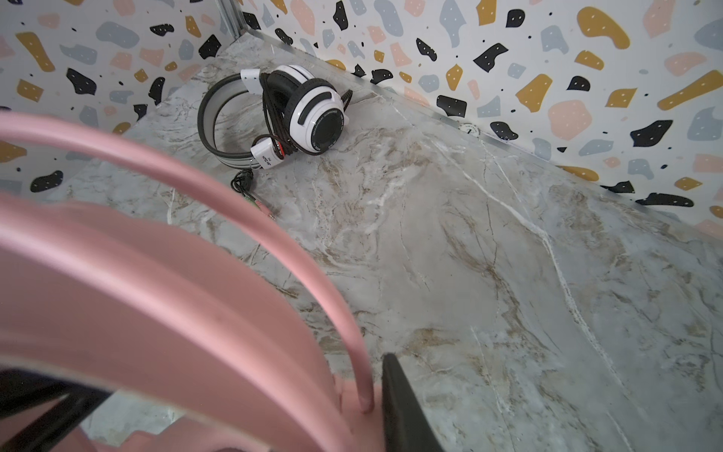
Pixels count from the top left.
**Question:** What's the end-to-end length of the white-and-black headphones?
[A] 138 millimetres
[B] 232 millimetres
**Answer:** B

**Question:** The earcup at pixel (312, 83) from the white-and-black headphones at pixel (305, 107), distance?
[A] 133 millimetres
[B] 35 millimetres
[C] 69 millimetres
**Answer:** B

